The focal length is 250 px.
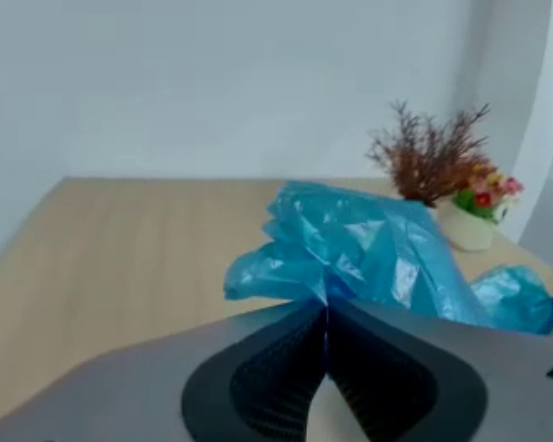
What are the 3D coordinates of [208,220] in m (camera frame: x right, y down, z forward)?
(-0.128, 0.000, 0.486)

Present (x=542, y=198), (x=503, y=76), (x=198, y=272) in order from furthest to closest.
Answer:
(x=542, y=198) > (x=503, y=76) > (x=198, y=272)

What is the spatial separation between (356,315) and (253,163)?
0.613 m

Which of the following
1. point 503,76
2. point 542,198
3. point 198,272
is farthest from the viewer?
point 542,198

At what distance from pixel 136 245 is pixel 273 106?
44.4 cm

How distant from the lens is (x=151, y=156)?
1.923 feet

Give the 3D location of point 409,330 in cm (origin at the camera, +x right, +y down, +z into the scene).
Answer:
(4.1, 3.7, 7.3)

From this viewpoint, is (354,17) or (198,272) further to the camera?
(354,17)

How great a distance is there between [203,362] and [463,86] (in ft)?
3.634

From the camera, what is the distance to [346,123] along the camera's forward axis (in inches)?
26.64

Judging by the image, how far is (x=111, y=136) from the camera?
53.5 cm

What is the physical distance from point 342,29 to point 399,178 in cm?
44.9

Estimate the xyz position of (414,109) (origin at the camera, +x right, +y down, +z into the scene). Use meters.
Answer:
(0.462, -0.370, 0.710)

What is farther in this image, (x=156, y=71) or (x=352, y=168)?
(x=352, y=168)

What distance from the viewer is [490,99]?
2.208 ft

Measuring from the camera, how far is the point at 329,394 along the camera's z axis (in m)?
0.230

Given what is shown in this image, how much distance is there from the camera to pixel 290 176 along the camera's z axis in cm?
71.5

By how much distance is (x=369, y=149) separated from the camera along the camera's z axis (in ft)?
2.441

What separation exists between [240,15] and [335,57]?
272 millimetres

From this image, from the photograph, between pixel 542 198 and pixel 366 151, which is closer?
pixel 366 151

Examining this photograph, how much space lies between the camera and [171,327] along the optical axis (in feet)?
0.943

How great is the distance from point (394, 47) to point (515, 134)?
0.560 meters

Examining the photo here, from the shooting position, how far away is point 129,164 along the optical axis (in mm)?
580
